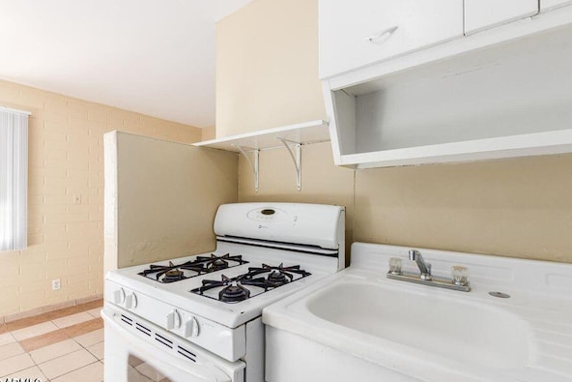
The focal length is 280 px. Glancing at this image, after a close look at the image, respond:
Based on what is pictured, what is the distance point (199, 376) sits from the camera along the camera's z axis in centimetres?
84

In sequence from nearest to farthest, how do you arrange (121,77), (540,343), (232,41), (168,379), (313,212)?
(540,343) < (168,379) < (313,212) < (232,41) < (121,77)

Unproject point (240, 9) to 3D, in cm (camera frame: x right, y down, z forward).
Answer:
(-30, -116, 182)

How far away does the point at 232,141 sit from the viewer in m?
1.53

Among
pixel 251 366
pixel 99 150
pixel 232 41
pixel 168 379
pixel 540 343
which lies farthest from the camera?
pixel 99 150

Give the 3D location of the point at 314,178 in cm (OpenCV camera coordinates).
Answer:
(15, -7, 151)

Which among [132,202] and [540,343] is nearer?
[540,343]

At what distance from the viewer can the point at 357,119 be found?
1276mm

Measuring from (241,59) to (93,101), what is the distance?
2.71m

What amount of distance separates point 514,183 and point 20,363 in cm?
333

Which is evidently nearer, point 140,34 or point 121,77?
point 140,34

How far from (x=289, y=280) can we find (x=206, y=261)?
54 cm

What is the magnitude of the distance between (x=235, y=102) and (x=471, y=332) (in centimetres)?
166

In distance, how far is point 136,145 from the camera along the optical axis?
141 centimetres

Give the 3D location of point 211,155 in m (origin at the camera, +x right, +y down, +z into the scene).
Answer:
(-0.46, -0.22, 1.74)

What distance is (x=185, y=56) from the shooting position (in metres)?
2.45

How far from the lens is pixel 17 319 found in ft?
9.40

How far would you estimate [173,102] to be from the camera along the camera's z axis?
11.9 feet

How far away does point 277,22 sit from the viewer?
1631 millimetres

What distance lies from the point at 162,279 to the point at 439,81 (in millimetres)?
1340

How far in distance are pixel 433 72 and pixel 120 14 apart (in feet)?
6.38

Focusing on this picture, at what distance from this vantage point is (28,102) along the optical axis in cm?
302

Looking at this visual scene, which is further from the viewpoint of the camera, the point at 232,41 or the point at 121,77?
the point at 121,77
